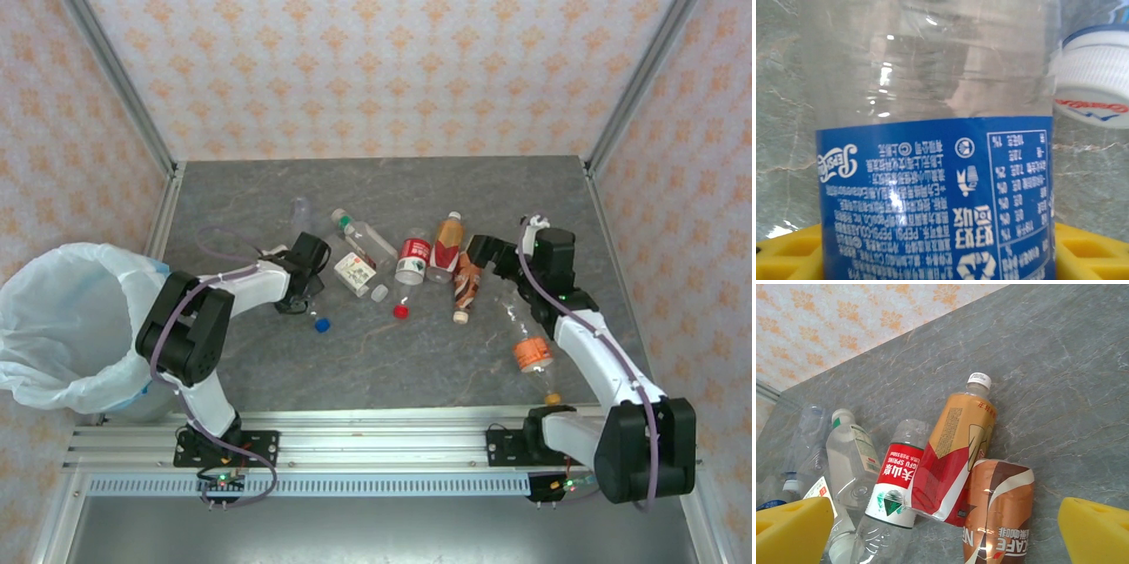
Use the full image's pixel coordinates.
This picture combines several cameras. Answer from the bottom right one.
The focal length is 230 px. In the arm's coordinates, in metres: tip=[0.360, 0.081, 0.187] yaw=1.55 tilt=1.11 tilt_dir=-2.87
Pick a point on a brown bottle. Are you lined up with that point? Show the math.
Brown bottle: at (998, 517)
Going straight down, the gripper lands at: (1024, 538)
Gap right in the image: about -0.013 m
Gap up in the image: about 0.015 m
Image right, in the arm's axes = (cos(yaw), sin(yaw)) = (cos(1.55), sin(1.55)) = (0.021, 1.000)
Image up, in the arm's axes = (-sin(yaw), cos(yaw)) = (-1.000, 0.021)
Move = gap right * image right + gap up * image up = -0.013 * (0.021, 1.000) + 0.015 * (-1.000, 0.021) = (-0.015, -0.013) m
New position = tip + move = (0.360, 0.081) + (-0.015, -0.013) = (0.345, 0.068) m
Length of the move = sqrt((-0.015)^2 + (-0.013)^2) = 0.01985 m
Lined up (within 0.02 m)? 0.01985 < 0.02, so yes
